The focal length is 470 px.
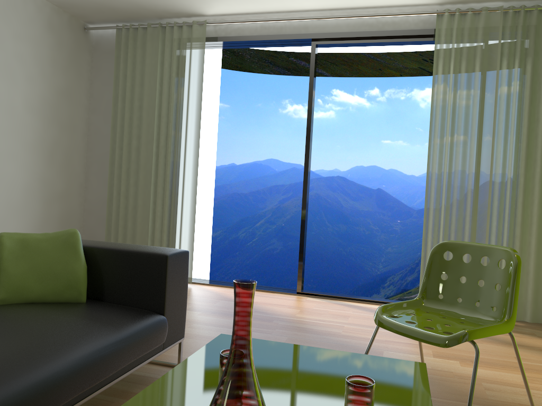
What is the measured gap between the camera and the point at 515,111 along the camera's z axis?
3824mm

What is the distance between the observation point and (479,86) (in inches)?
153

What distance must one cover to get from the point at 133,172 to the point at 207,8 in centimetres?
176

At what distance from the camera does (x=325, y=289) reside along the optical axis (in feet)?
34.7

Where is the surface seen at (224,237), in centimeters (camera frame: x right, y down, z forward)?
(-104, 78, 1051)

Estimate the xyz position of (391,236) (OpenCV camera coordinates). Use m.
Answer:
(2.62, 0.73, 10.23)

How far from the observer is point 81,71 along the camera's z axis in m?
4.92

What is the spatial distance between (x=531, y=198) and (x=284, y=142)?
7.17 metres

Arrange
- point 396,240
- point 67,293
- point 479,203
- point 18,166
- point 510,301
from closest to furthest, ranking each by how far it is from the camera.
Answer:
1. point 510,301
2. point 67,293
3. point 479,203
4. point 18,166
5. point 396,240

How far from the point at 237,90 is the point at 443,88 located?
23.1 feet

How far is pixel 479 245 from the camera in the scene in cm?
225

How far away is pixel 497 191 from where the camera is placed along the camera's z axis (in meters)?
3.87

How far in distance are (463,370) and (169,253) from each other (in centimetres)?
178

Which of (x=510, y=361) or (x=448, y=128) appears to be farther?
(x=448, y=128)

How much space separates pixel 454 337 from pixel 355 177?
28.7ft

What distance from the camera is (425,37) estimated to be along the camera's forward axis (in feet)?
13.7

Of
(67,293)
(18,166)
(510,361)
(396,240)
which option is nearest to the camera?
(67,293)

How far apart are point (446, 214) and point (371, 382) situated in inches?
119

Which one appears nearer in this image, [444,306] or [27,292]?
[27,292]

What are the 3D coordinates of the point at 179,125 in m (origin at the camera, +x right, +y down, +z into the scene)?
(-0.91, -0.77, 4.64)

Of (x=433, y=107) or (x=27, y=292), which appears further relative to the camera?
(x=433, y=107)

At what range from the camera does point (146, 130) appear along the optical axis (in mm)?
4738

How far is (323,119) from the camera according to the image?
10.6m
